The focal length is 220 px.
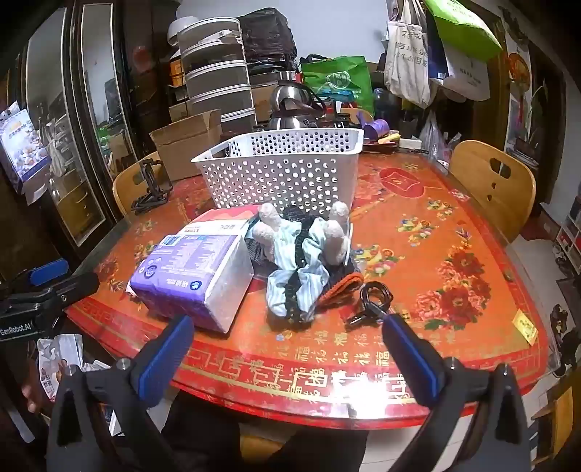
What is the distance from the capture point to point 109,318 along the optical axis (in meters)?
0.260

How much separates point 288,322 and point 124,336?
0.236 m

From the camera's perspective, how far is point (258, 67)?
860 millimetres

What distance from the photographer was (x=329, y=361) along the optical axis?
0.649ft

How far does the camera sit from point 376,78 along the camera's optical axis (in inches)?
37.41

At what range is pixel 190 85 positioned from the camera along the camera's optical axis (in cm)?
58.9

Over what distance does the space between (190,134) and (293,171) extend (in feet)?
1.526

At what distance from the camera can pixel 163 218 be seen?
18.93 inches

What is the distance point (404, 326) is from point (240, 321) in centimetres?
19.8

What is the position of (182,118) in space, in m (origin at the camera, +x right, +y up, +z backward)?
(-0.626, 0.782, -1.051)

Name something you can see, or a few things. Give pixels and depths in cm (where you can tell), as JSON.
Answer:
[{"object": "white perforated basket", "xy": [287, 171], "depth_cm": 32.4}, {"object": "black cable", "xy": [374, 296]}, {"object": "purple tissue pack", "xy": [189, 276], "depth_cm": 20.2}]

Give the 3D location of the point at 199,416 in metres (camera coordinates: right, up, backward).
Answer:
(-0.178, -0.336, -0.329)

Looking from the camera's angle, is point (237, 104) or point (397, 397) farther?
point (237, 104)

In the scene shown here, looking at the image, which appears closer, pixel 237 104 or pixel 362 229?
pixel 362 229

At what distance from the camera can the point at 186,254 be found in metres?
0.229

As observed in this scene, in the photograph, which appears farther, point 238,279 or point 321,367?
point 238,279

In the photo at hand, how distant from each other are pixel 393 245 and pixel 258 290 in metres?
0.207

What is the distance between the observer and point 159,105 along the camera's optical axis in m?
1.003
